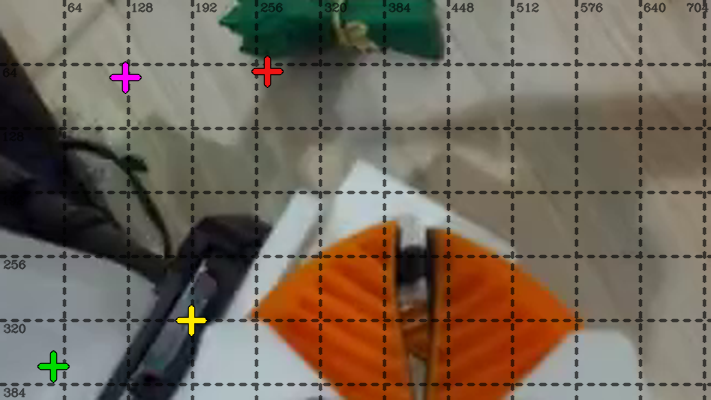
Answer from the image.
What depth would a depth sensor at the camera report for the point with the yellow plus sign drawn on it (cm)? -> About 20.9cm.
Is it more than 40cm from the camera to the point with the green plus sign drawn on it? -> No.
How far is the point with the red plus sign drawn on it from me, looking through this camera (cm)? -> About 39.8cm.
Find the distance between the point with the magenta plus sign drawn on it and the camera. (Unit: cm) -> About 41.4cm.
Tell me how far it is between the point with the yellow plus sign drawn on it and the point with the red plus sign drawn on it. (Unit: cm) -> About 21.2cm.
